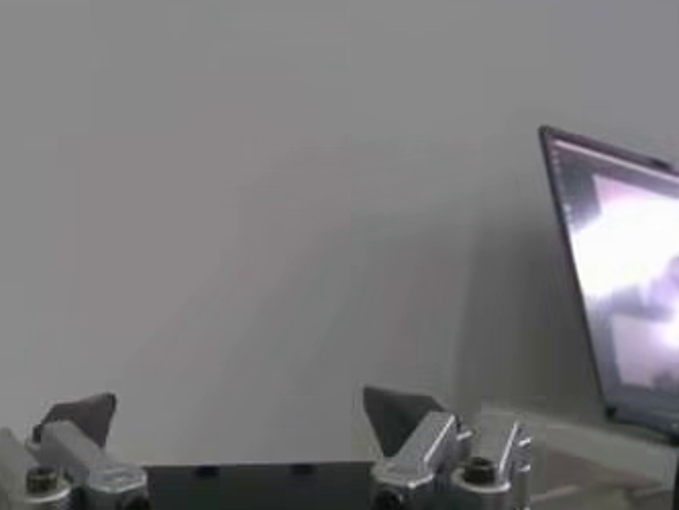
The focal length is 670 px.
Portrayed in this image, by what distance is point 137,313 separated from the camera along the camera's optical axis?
53.1 cm

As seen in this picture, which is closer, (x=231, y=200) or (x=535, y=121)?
(x=231, y=200)

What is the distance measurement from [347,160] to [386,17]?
0.14 meters

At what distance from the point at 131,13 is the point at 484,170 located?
1.175 ft

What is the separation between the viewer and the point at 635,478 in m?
0.44

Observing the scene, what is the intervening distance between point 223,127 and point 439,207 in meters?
0.22

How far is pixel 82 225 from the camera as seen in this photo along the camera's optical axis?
51.2 centimetres

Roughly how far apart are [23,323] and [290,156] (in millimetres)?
264

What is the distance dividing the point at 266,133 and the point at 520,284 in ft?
0.97

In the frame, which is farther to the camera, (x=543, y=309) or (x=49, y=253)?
(x=543, y=309)

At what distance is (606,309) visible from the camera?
1.829 ft

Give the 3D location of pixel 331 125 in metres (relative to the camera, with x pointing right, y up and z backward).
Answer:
(-0.010, 0.115, -0.607)

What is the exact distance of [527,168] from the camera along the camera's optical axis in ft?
2.29

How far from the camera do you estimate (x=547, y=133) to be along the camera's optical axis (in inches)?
23.93

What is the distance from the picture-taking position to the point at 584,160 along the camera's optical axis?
24.50 inches

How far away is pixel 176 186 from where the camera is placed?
0.55m

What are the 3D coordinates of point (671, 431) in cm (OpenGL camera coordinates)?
(20.6, -11.2, -46.2)

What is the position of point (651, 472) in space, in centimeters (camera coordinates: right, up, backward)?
(18.0, -12.8, -42.8)

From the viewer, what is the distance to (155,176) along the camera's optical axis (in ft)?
1.76

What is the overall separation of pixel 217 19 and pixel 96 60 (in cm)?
10.8

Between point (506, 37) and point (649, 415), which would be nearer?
point (649, 415)
